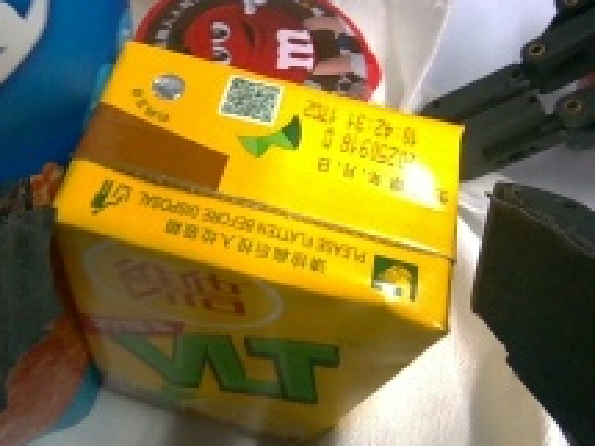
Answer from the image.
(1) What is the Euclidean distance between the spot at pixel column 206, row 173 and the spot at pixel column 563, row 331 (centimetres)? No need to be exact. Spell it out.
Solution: Five centimetres
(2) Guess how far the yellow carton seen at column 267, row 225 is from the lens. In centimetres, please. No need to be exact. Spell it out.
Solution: Ten centimetres
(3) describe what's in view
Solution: A yellow VLT drink carton, seen upside down, sits on a white surface with a red M&M's item behind it, something blue at the left, and black gripper parts at the right.
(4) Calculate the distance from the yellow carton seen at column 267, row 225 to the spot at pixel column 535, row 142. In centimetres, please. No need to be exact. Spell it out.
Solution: Fourteen centimetres
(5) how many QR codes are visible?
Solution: Just one
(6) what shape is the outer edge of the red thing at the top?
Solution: Its visible edge is rounded.
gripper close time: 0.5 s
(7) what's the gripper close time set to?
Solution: The gripper close time is 0.5 s.
